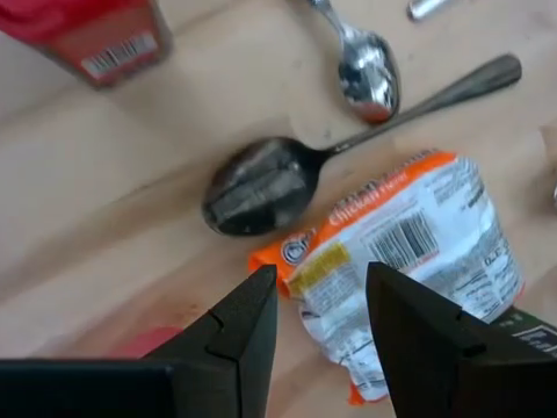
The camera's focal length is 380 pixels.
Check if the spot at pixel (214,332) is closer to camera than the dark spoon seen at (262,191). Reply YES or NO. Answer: YES.
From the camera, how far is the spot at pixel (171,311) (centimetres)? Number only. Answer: 19.9
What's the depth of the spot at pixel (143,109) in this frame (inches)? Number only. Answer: 7.3
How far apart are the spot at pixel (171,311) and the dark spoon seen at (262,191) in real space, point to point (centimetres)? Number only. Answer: 8.4
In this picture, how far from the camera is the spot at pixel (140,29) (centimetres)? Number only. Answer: 14.6
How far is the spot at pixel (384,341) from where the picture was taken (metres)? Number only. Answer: 0.089
